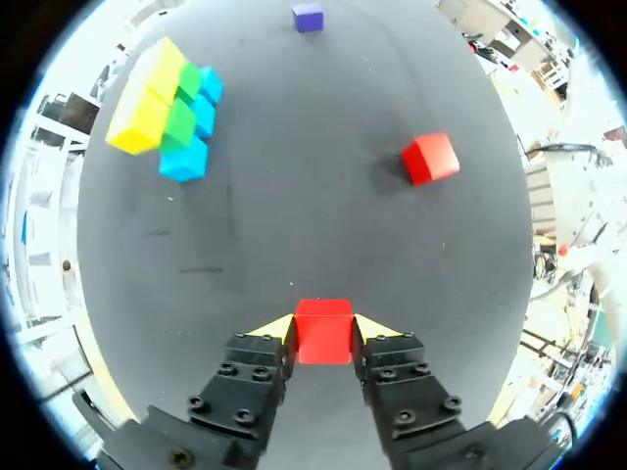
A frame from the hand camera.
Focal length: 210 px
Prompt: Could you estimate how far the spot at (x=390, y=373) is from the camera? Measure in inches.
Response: ~2.4 inches

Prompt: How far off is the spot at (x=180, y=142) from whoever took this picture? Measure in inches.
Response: ~4.3 inches

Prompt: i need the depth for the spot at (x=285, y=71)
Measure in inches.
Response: ~5.8 inches

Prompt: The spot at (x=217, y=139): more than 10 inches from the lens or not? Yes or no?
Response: No

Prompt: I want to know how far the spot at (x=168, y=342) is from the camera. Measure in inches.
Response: ~6.0 inches

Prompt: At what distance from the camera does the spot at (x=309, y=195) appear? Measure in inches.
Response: ~5.9 inches

